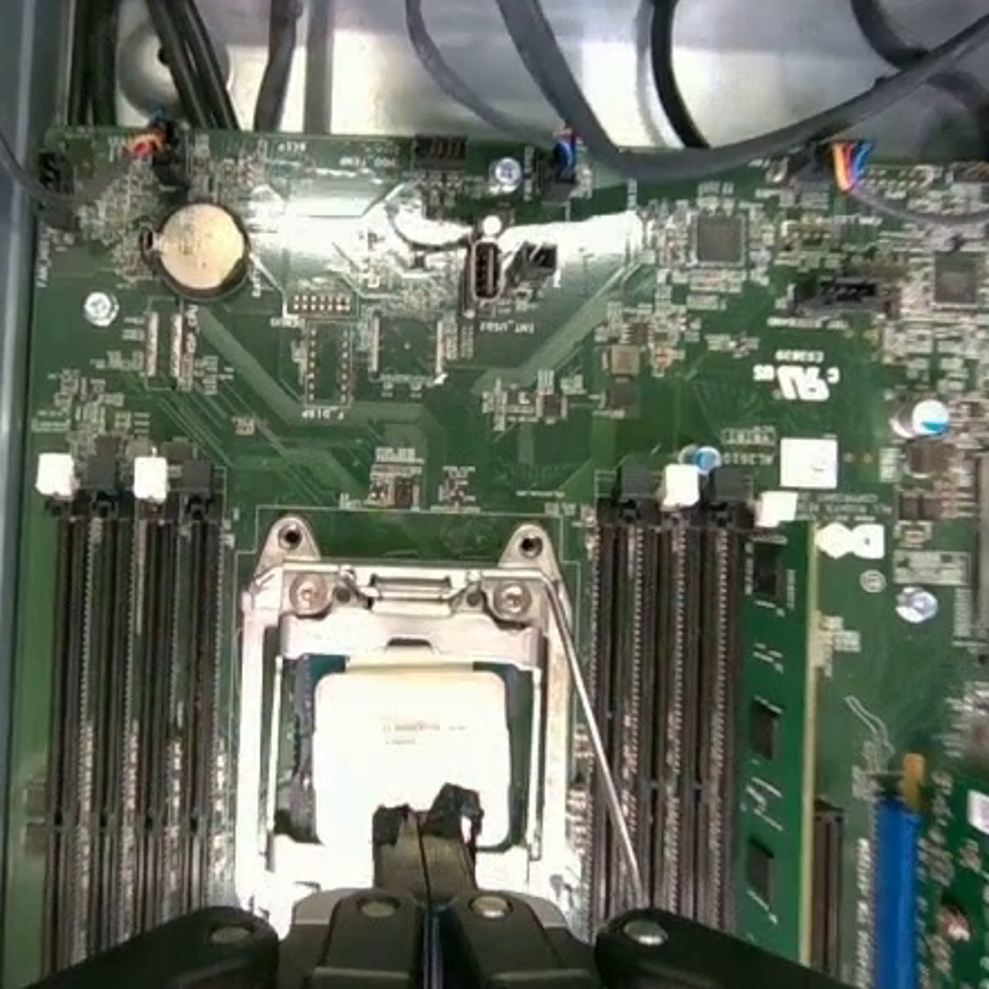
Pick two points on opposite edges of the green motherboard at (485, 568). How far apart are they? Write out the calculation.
Physical size ~ 22.7 cm
Edges: (20, 559), (975, 579)
Size in pixels = sqrt((975 - 20)**2 + (579 - 559)**2) = 955 px
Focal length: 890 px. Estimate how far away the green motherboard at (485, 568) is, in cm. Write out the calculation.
Depth = focal length * physical size / size in pixels = 890 * 22.7 / 955 = 21.2 cm
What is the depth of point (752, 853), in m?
0.194
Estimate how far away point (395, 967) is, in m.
0.094
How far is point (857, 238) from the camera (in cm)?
21.4
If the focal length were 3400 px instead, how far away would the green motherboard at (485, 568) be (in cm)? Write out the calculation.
Depth = focal length * physical size / size in pixels = 3400 * 22.7 / 955 = 80.8 cm
